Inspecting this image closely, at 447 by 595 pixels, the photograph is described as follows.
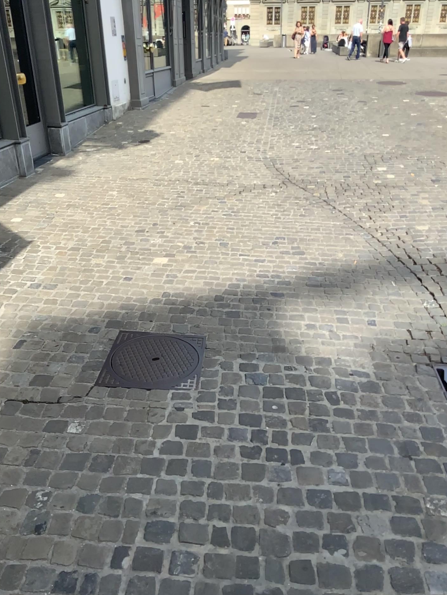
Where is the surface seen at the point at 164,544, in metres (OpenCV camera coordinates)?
(-0.20, 0.83, 1.70)

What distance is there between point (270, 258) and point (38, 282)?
5.67 feet

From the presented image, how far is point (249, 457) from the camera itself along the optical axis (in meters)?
2.07

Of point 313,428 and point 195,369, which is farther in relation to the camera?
point 195,369

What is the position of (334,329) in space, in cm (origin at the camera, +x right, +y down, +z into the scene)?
(67, 19, 300)

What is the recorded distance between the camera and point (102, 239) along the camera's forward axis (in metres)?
4.18

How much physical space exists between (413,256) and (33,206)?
355 cm

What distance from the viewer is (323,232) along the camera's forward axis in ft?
14.7

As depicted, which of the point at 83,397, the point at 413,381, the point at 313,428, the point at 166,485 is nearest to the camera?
the point at 166,485

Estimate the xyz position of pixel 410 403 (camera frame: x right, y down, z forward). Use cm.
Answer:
(90, 50, 241)

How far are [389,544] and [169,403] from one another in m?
1.10

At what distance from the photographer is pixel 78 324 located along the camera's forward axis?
9.71 ft

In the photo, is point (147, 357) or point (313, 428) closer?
point (313, 428)

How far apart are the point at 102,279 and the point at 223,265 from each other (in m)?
0.90

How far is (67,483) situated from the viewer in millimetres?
1918

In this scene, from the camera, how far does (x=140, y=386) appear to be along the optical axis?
97.5 inches

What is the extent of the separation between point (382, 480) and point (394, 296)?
1.72 metres

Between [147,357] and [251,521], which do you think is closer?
[251,521]

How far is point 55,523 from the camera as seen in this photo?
176cm

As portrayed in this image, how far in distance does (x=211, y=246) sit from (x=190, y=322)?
122cm

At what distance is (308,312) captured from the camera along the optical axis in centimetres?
318

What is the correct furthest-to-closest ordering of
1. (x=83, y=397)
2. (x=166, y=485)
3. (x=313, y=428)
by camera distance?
(x=83, y=397)
(x=313, y=428)
(x=166, y=485)

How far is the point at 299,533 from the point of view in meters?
1.75
